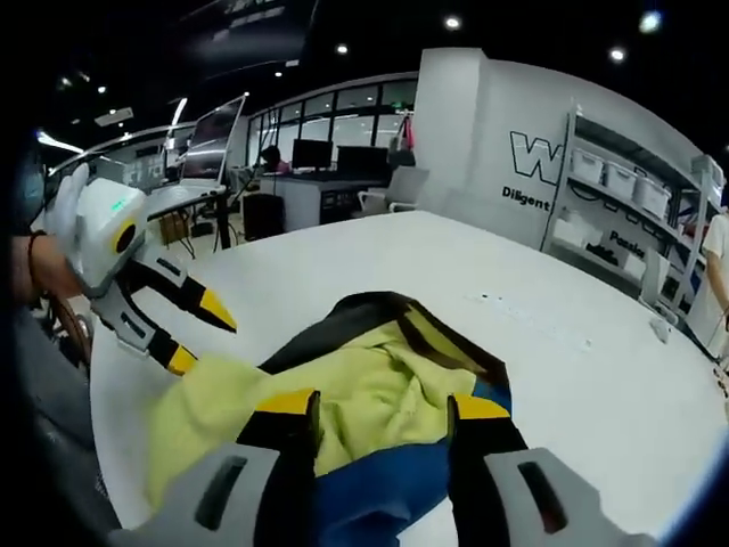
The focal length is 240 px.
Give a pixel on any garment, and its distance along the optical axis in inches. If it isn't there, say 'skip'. column 376, row 386, 8.3in
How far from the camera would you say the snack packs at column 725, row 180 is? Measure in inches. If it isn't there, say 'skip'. skip
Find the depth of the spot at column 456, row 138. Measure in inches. About 80.0in
